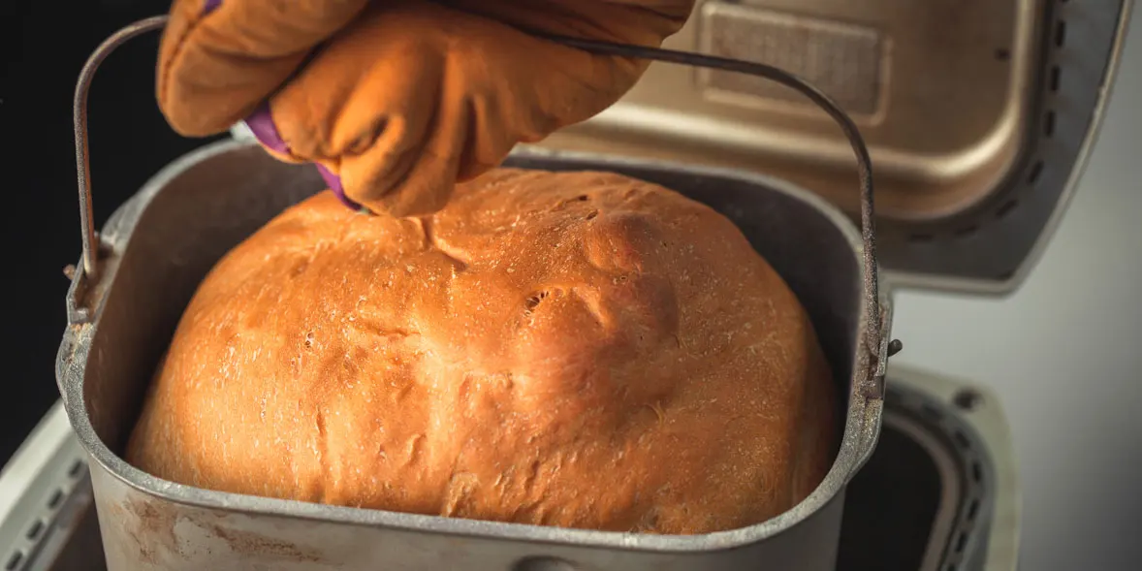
farther of the baked loaf of bread and the spot at pixel 792,43 - The spot at pixel 792,43
viewer distance to the wire handle seen at 608,49 - 35.8 cm
the spot at pixel 364,126 range from camera - 34.2 cm
the spot at pixel 664,259 z-depth - 41.2 cm
the spot at pixel 237,458 distance to camera - 39.4 cm
dist the spot at pixel 664,259 to the wire handle seen at 608,49 - 7.2 cm
